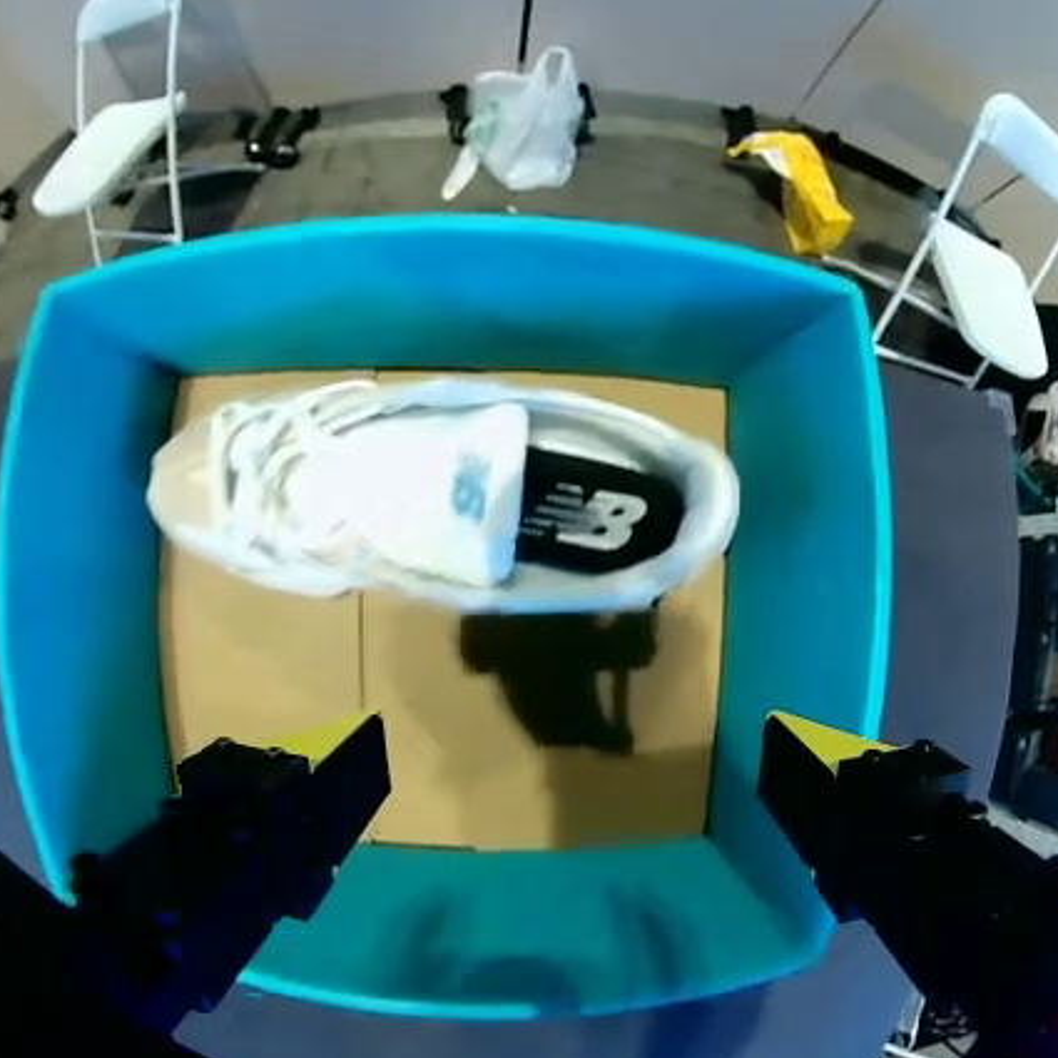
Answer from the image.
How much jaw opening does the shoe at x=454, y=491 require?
7.9 cm
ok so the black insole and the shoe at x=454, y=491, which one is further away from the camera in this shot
the black insole
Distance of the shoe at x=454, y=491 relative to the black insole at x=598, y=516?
8.9 cm
